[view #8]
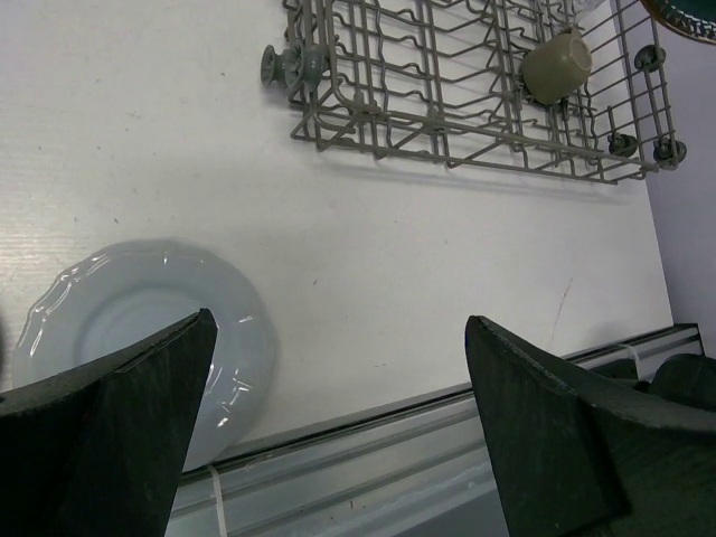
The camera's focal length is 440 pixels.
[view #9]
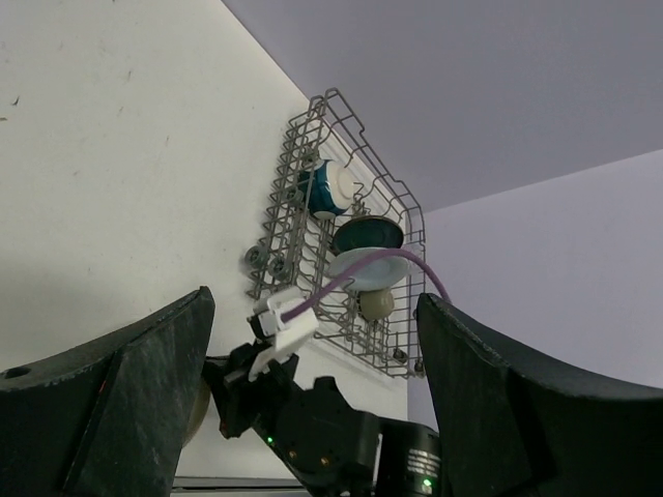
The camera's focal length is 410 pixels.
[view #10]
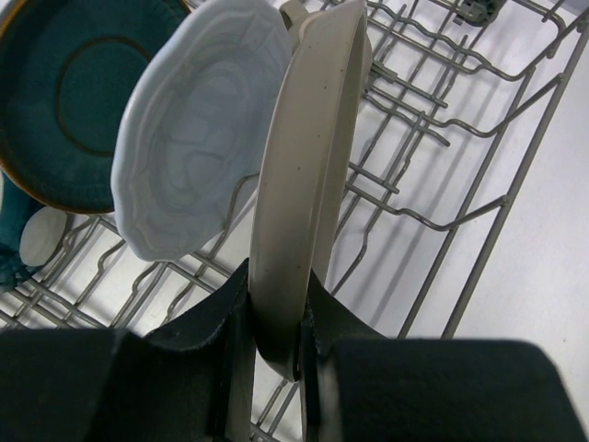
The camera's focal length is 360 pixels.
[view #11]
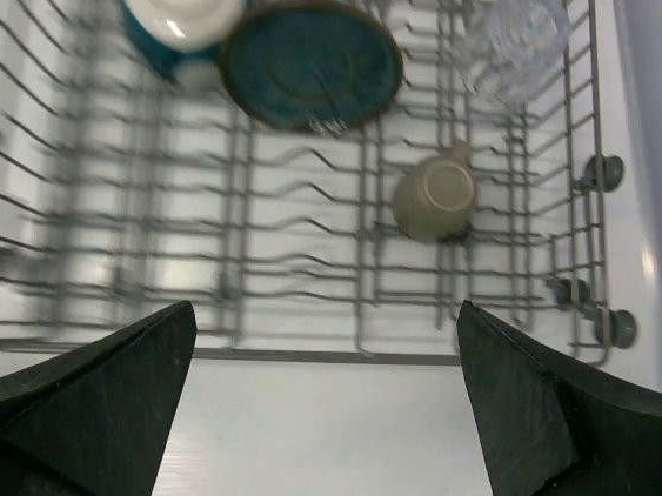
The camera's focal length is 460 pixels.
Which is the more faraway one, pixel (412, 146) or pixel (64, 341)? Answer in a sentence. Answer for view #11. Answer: That's pixel (412, 146).
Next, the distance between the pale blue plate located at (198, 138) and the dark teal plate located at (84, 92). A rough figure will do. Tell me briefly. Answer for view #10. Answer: roughly 68 mm
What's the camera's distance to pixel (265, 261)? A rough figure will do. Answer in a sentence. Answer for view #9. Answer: The depth is 575 mm.
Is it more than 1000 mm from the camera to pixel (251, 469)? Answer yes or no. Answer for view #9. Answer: No
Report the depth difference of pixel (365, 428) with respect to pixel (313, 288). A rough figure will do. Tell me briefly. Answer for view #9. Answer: About -420 mm.
